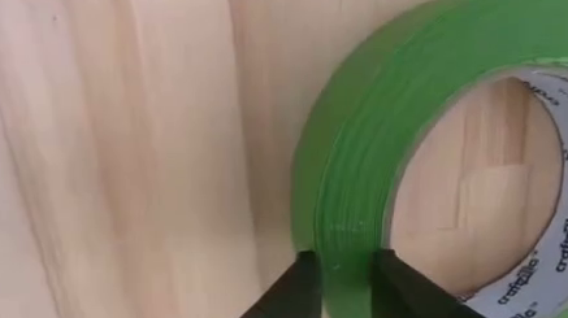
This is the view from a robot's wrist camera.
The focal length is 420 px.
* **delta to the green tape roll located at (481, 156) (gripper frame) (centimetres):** right by 4.6, up by 2.1, forward by 3.5
